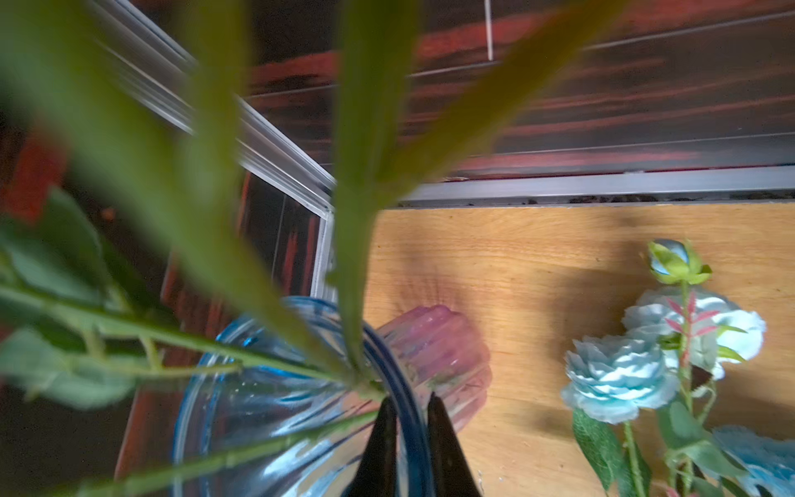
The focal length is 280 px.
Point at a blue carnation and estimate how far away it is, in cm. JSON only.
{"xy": [619, 375], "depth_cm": 19.0}
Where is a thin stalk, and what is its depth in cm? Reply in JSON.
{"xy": [627, 425], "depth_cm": 19.8}
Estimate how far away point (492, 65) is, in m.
0.17
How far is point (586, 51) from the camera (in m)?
0.15
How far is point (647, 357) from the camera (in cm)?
19.1
